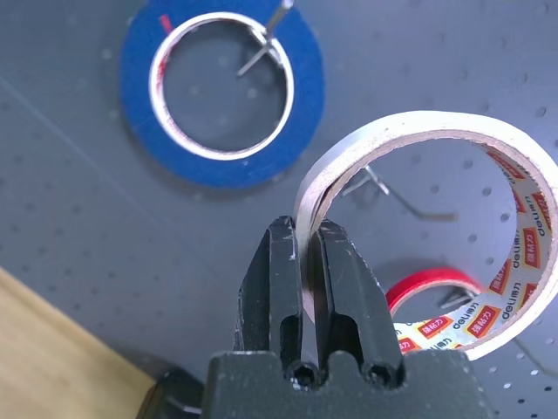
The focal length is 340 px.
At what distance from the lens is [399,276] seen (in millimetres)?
252

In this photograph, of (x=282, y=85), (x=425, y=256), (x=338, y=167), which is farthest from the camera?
(x=425, y=256)

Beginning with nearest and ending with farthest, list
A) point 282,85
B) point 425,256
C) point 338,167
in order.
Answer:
point 338,167
point 282,85
point 425,256

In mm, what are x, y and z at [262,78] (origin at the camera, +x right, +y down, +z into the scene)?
(-8, -76, 202)

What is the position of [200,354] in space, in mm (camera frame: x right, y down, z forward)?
(-64, 123, 287)

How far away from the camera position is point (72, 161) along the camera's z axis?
0.752ft

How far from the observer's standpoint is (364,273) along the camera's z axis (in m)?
0.09

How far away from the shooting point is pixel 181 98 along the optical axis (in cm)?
20.8

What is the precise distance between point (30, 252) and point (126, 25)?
17.8 centimetres

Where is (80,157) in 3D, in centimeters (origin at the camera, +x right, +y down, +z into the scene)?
(-13.0, -3.3, 22.8)

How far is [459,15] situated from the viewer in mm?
190

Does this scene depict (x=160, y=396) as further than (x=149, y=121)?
Yes

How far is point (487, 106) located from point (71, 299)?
32.4 centimetres

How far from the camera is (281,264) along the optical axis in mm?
93

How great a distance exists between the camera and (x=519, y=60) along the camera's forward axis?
19.7 cm

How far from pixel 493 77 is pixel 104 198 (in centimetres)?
25.8

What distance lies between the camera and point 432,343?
0.13 meters

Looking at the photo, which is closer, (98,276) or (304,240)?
(304,240)

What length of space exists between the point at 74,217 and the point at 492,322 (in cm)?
25.5

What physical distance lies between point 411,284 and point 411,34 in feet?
0.52

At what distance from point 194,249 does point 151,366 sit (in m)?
0.12

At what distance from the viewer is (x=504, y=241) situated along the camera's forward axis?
0.24 metres
